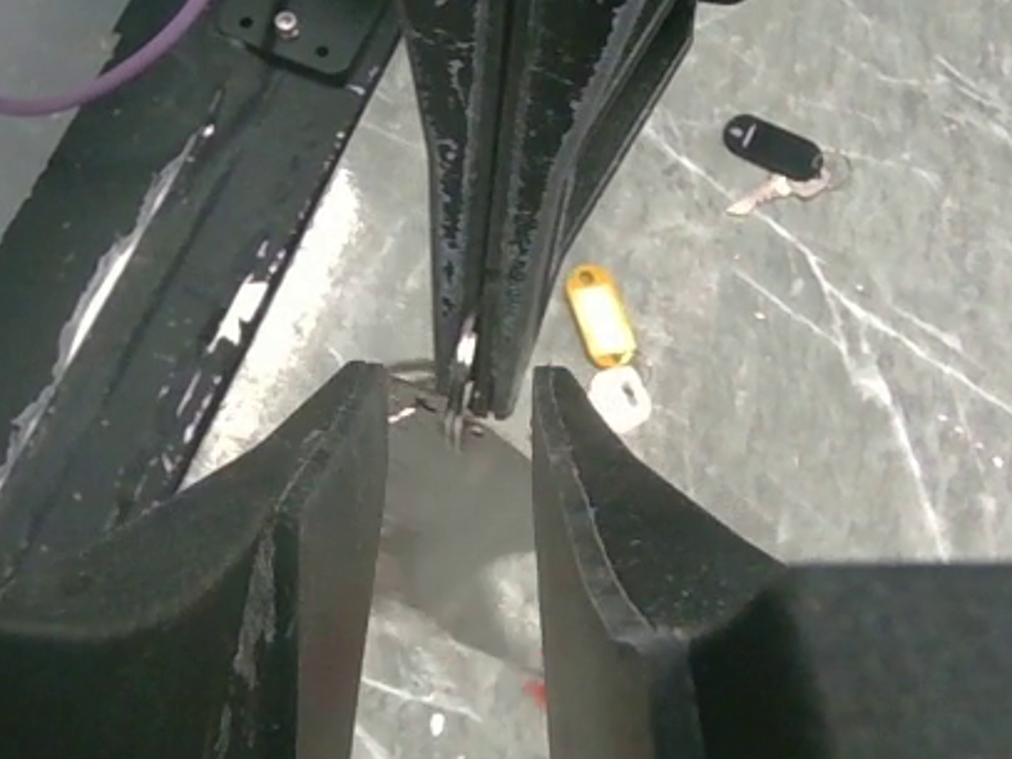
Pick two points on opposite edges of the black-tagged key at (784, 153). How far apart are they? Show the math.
Real size ≈ 5.1 cm
Edges: (726, 124), (822, 172)
Size in the image = √((822 − 726)² + (172 − 124)²) = 107 px
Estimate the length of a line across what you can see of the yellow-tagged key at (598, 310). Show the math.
Real size ≈ 4.7 cm
Edges: (583, 266), (617, 365)
Size in the image = √((617 − 583)² + (365 − 266)²) = 105 px
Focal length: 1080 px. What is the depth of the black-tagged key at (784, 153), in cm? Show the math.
Depth = focal length × real size ÷ size in the image = 1080 × 5.1 ÷ 107 = 51.5 cm
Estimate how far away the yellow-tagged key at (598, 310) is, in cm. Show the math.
Depth = focal length × real size ÷ size in the image = 1080 × 4.7 ÷ 105 = 48.3 cm
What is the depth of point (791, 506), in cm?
45.8
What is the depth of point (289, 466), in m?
0.103
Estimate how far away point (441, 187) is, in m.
0.151
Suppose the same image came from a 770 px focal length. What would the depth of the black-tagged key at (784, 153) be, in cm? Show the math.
Depth = focal length × real size ÷ size in the image = 770 × 5.1 ÷ 107 = 36.7 cm
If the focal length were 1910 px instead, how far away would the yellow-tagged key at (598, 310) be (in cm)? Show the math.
Depth = focal length × real size ÷ size in the image = 1910 × 4.7 ÷ 105 = 85.5 cm
